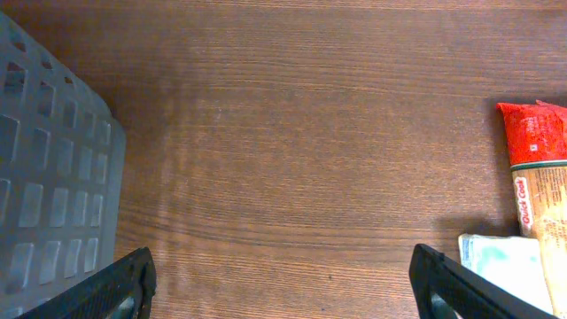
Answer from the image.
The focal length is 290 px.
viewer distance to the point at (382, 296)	26.2 centimeters
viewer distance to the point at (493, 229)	26.8 centimeters
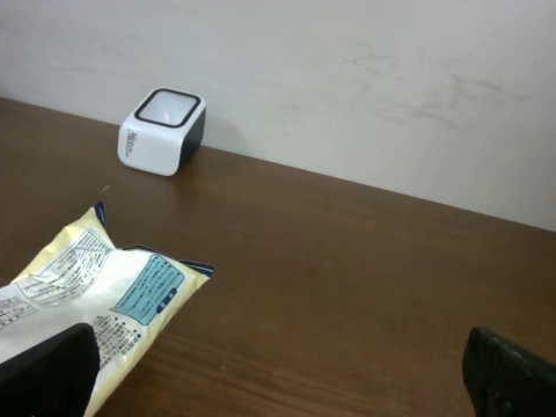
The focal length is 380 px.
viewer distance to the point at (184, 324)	31.1 centimeters
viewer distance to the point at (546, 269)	50.3 centimeters
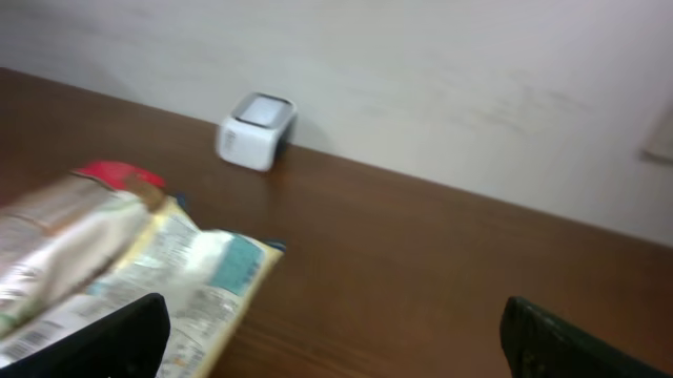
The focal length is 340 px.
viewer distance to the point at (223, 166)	53.5 centimeters
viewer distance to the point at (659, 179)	54.0 centimeters
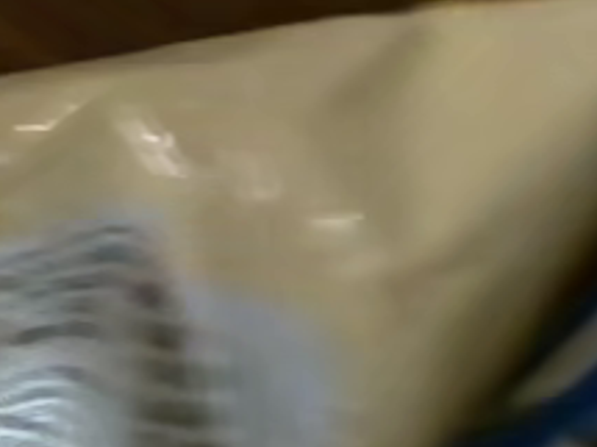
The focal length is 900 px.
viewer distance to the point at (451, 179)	8.2 centimeters
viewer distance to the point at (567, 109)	8.1 centimeters
